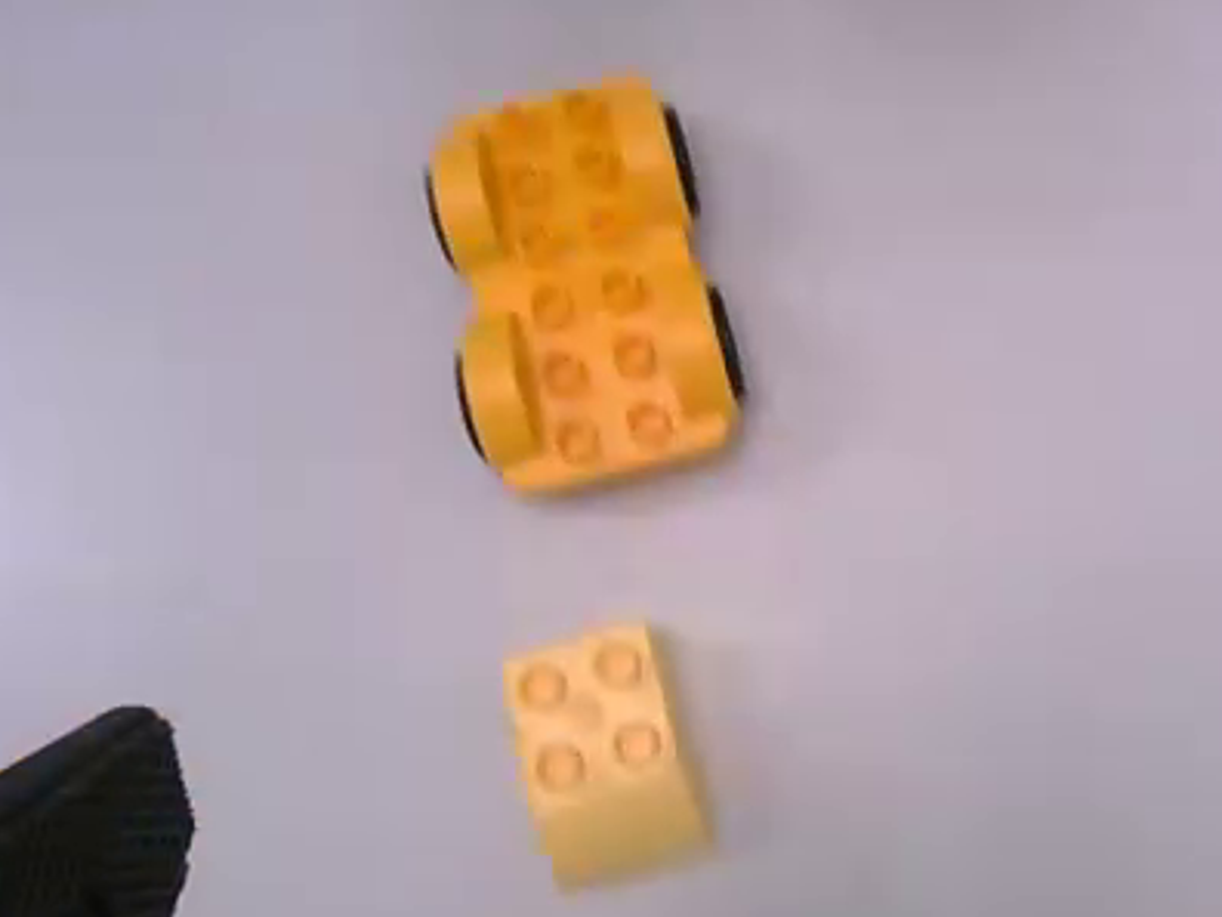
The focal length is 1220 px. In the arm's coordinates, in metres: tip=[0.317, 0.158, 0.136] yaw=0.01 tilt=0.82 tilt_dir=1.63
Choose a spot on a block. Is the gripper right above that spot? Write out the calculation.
Block: pixel (603, 757)
Spot straight below the gripper: (805, 780)
Gap right in the image: about -0.040 m
Gap up in the image: about 0.004 m
Image right, in the arm's axes = (cos(yaw), sin(yaw)) = (cos(0.01), sin(0.01)) = (1.000, 0.010)
Image up, in the arm's axes = (-sin(yaw), cos(yaw)) = (-0.010, 1.000)
Move = gap right * image right + gap up * image up = -0.040 * (1.000, 0.010) + 0.004 * (-0.010, 1.000) = (-0.040, 0.004) m
Goal = tip + move = (0.317, 0.158) + (-0.040, 0.004) = (0.277, 0.162) m
Length of the move = sqrt((-0.040)^2 + 0.004^2) = 0.040 m
Lined up (within 0.02 m)? 0.040 >= 0.02, so no
